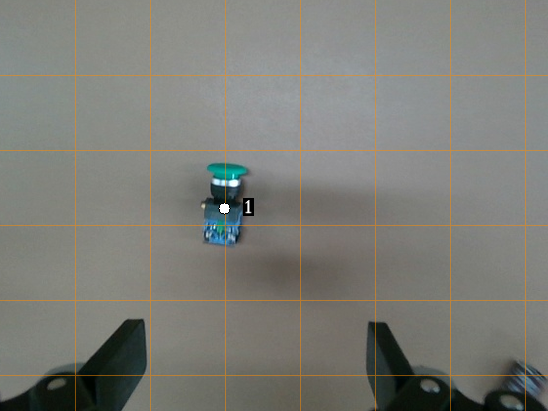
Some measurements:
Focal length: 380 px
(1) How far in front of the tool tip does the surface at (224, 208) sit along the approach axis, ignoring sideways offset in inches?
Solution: About 8.1 inches
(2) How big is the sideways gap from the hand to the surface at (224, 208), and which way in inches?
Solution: Left by 1.8 inches
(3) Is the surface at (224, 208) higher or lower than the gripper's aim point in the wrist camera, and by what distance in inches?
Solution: Up by 0.9 inches
